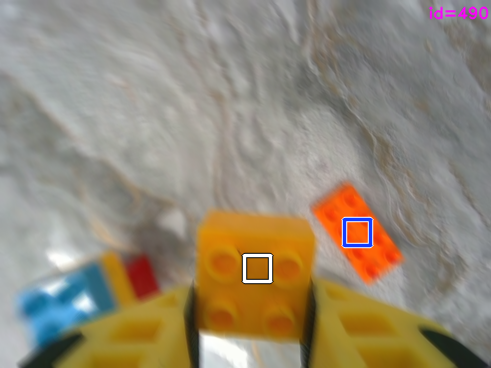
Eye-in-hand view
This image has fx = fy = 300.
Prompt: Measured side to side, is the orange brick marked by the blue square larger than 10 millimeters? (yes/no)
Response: yes

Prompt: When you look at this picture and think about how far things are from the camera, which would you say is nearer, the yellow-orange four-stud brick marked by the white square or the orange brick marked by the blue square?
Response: the yellow-orange four-stud brick

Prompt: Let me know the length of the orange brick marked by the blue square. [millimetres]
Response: approx. 64 millimeters

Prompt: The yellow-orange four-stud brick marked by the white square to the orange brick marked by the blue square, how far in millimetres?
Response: approx. 137 millimeters

